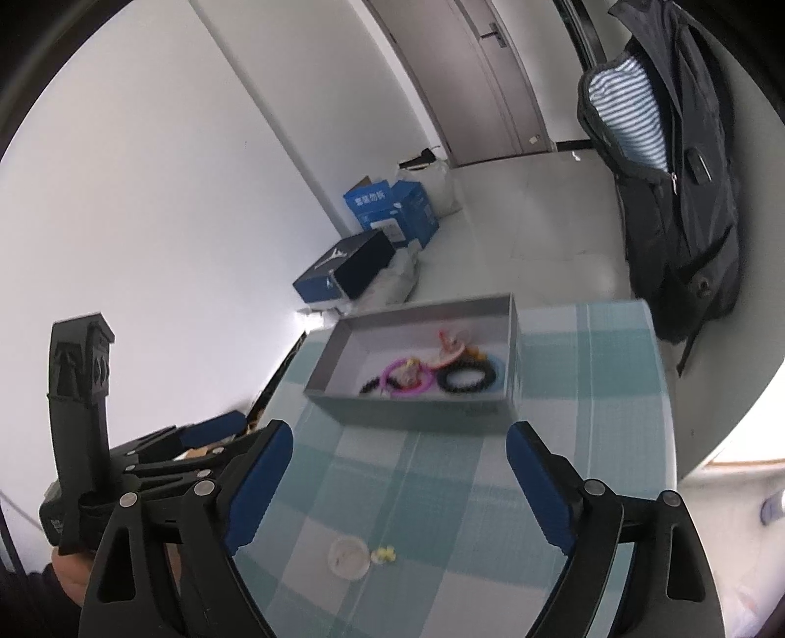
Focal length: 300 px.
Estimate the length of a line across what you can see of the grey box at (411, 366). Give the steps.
True size ≈ 11.2 cm
Edges: (411, 429), (412, 305)
Size in pixels = √((412 - 411)² + (429 - 305)²) = 124 px
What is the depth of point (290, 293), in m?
1.140
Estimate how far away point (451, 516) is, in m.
0.195
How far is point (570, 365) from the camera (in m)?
0.230
